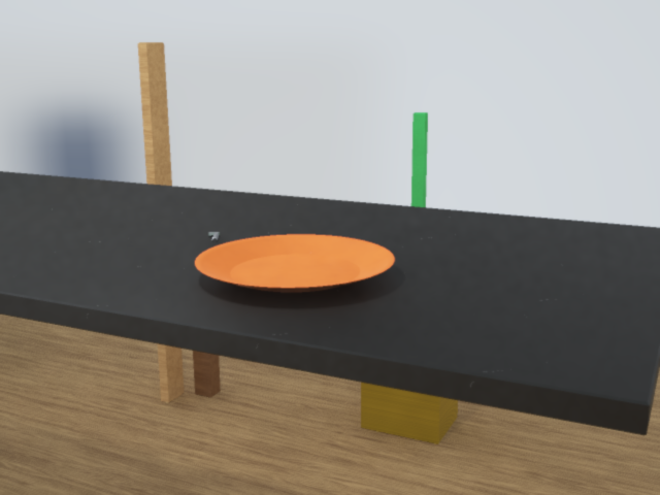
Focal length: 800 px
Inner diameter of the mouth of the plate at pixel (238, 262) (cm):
24.3
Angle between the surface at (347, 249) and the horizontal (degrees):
24
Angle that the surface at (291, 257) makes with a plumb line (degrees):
88
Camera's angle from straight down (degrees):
75
